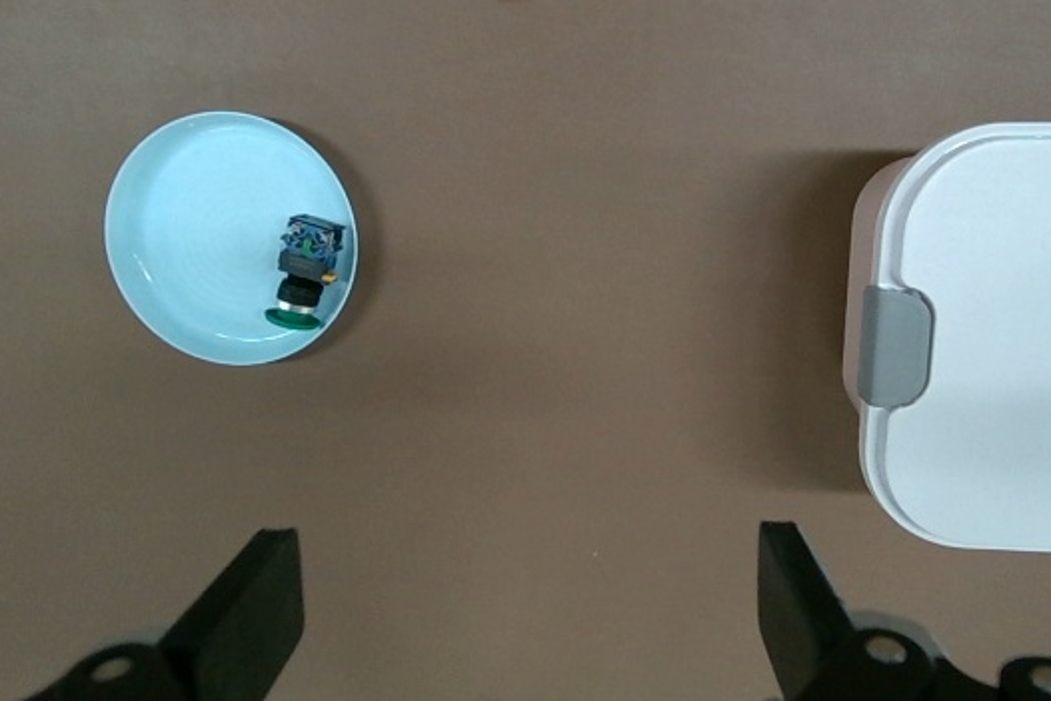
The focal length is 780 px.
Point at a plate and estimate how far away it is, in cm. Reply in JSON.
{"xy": [202, 202], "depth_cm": 56.8}
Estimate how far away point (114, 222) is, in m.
0.56
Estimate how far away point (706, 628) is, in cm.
60.8
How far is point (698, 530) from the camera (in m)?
0.59
